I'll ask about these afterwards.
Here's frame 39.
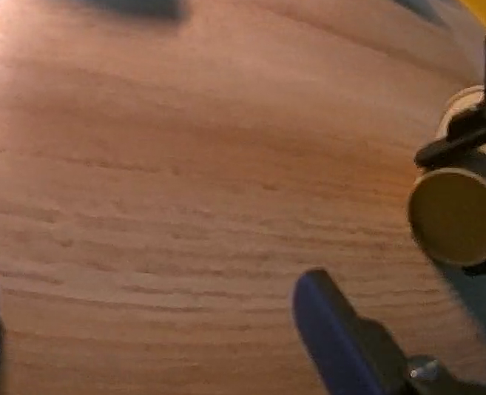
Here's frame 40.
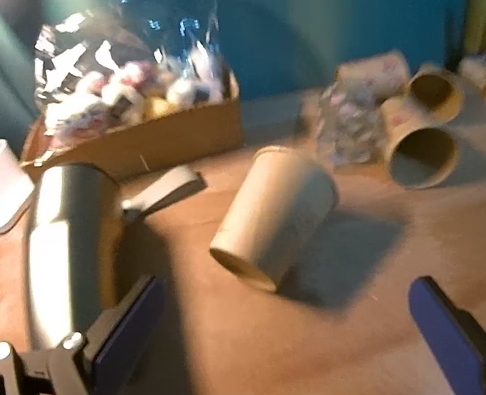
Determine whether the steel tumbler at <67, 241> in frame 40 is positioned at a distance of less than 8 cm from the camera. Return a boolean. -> False
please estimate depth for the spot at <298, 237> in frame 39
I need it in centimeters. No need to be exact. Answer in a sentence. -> The distance between the lens and the spot at <298, 237> in frame 39 is 18 cm.
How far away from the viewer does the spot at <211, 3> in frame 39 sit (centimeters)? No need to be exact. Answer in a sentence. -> From where the picture was taken, the spot at <211, 3> in frame 39 is about 25 cm away.
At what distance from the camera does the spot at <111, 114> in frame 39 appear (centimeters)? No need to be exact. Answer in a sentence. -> The depth of the spot at <111, 114> in frame 39 is 17 cm.
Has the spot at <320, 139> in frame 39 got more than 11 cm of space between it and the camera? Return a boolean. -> True
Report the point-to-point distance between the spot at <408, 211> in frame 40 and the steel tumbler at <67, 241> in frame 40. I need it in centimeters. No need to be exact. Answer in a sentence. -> The segment joining the spot at <408, 211> in frame 40 and the steel tumbler at <67, 241> in frame 40 has a length of 26 cm.
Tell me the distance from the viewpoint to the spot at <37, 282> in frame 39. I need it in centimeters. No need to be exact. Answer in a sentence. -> The picture puts the spot at <37, 282> in frame 39 at a depth of 12 cm.
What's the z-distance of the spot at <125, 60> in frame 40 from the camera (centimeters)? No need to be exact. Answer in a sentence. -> Looking through the camera, the spot at <125, 60> in frame 40 is about 28 cm away.
